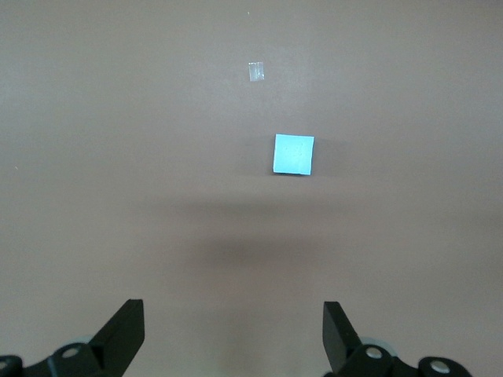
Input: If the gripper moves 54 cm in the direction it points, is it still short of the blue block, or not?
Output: Nope
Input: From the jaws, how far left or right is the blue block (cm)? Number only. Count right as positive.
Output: +7.4
